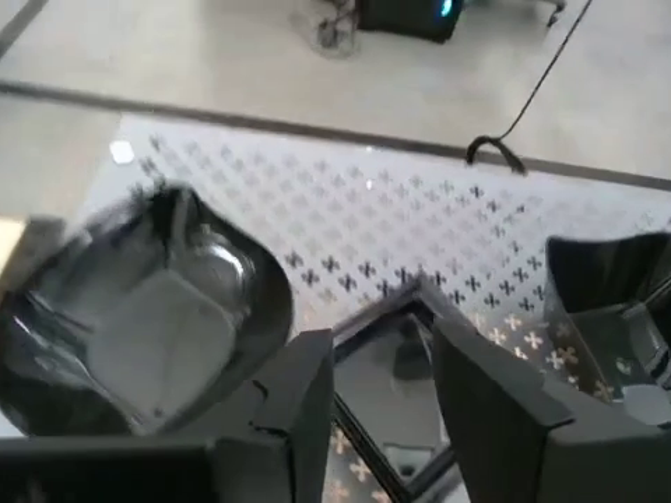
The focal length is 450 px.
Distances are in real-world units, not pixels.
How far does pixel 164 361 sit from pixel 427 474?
9.5 centimetres

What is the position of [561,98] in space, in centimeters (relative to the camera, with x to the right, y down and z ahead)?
(103.4, -70.1, 206.5)

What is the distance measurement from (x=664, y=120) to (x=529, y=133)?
0.778 metres

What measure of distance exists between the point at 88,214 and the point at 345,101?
173.7 cm

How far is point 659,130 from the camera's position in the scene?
2.052 metres

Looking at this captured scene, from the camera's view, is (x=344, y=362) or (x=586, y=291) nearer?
(x=344, y=362)

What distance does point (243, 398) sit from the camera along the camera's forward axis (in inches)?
2.66

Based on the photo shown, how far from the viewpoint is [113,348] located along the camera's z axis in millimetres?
149

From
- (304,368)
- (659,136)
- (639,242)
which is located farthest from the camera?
(659,136)

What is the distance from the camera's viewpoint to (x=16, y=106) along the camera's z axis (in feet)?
5.037

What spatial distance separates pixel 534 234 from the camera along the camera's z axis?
224 mm

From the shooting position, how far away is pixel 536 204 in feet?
0.771

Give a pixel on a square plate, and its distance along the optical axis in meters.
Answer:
(392, 366), 0.167 meters

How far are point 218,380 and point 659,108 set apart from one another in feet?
8.763

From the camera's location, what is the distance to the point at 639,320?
0.201 metres

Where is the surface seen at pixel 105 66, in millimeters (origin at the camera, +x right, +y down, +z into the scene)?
(-877, -707, 1721)

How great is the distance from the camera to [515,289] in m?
0.204

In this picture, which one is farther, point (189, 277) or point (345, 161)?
point (345, 161)
